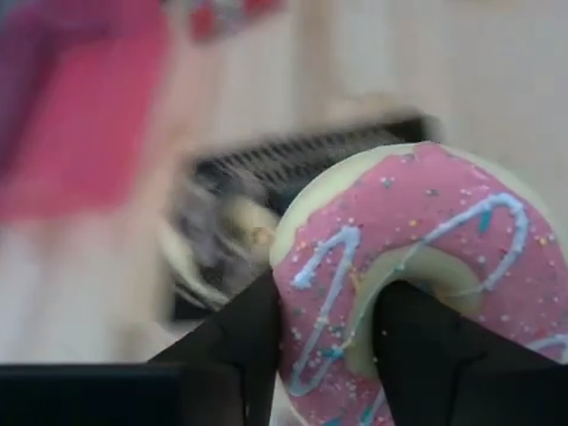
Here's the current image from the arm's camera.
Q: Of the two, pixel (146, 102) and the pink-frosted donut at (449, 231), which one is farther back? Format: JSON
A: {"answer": "pixel (146, 102)"}
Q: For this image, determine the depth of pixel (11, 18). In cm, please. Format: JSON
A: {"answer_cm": 44.5}
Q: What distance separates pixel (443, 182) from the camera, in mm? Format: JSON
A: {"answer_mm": 84}
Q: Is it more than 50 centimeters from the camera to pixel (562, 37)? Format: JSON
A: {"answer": false}
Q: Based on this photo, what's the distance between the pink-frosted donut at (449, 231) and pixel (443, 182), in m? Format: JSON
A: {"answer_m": 0.011}
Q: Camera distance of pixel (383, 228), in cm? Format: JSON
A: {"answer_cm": 8.2}
